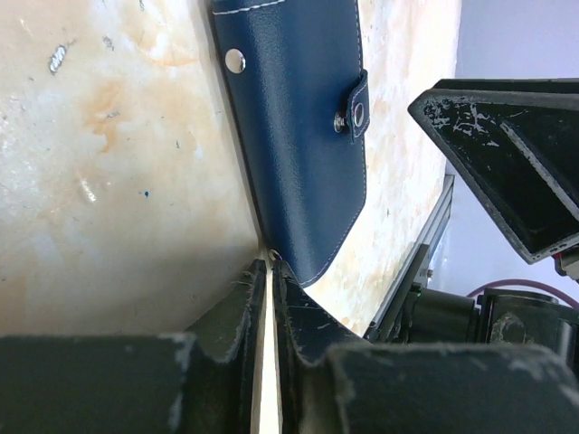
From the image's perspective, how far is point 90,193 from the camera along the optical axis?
0.279 feet

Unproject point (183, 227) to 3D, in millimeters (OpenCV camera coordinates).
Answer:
(-31, 3, 113)

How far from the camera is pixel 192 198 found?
0.376 ft

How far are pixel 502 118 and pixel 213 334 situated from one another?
140 millimetres

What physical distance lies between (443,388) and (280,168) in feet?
0.344

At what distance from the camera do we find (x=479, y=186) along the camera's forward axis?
165 millimetres

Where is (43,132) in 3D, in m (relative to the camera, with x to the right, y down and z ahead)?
(-0.048, -0.017, 0.074)

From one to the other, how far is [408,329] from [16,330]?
1.184 ft

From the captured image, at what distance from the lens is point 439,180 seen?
1.739 ft

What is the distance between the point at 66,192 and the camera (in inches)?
3.14

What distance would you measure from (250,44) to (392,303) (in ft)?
1.034

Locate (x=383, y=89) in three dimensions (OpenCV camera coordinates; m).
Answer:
(0.061, -0.084, 0.260)

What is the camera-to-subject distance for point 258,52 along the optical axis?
0.110 m

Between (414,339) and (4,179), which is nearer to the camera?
(4,179)

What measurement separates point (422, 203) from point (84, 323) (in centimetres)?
41.0

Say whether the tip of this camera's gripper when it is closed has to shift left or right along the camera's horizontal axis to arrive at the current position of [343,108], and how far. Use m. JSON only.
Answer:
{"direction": "right", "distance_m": 0.030}

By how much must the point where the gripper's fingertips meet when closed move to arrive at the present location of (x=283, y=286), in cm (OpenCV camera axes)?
(0.7, 0.1, -3.5)

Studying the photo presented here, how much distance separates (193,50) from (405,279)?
35.3 cm

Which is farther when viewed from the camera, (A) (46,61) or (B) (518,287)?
(B) (518,287)

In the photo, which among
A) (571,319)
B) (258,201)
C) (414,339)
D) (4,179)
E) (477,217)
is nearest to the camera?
(4,179)

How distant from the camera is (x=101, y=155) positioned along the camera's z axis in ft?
0.282

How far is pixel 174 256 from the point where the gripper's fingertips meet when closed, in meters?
0.045

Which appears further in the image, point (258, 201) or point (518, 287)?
point (518, 287)

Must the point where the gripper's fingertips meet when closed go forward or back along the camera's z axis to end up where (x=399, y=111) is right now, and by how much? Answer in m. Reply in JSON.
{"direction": "forward", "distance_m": 0.154}

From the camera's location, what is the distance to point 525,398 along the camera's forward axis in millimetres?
31

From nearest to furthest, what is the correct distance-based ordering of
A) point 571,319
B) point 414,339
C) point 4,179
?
point 4,179, point 571,319, point 414,339

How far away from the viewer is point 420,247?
18.50 inches
